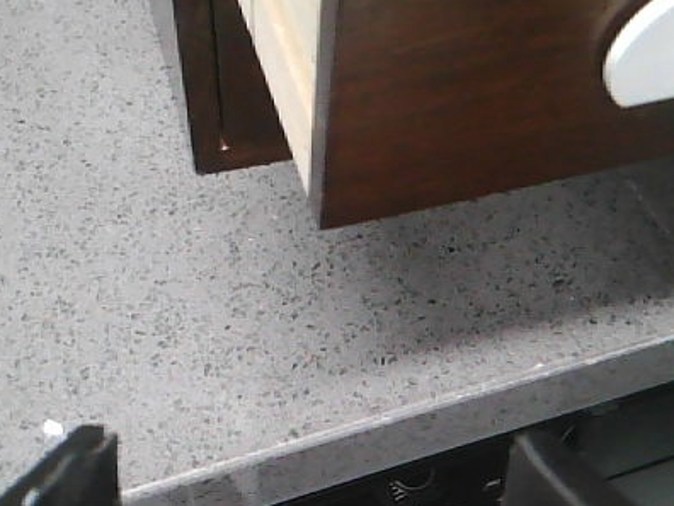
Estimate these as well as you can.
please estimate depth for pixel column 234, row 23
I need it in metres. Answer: Maybe 0.284 m.
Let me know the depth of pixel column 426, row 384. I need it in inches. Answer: Roughly 11.5 in.
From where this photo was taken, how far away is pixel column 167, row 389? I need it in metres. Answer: Approximately 0.285 m.
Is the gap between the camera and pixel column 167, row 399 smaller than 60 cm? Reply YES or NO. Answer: YES
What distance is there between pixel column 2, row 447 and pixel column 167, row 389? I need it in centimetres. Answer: 5.5 cm
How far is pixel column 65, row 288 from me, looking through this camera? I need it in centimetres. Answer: Pixel column 65, row 288 sits about 30.7 cm away.
